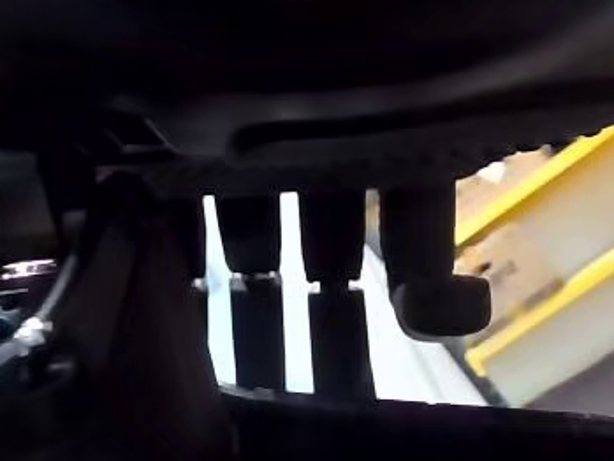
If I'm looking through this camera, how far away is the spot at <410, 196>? about 125 mm
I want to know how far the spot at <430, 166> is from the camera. about 75 mm
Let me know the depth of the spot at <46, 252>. about 61 mm
